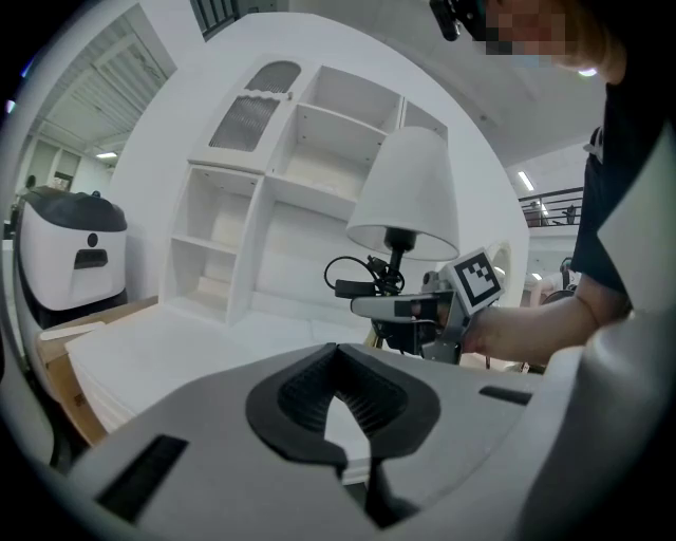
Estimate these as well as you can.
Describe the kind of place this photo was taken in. It is a bright indoor space with white walls, ceiling lights and a railing in the background.
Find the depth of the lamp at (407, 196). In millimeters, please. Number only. 161
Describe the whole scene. A gripper with dark jaws is in the foreground, facing a white desk with a shelving unit. A person in a dark short-sleeved top, face pixelated, has an arm extended toward a second device with a black-and-white square marker, next to a lamp and a bundle of black cable. A white and black machine stands at the left.
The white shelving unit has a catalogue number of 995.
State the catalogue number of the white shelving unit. The catalogue number of the white shelving unit is 995.
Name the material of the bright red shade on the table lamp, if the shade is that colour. The lampshade is white, not red.
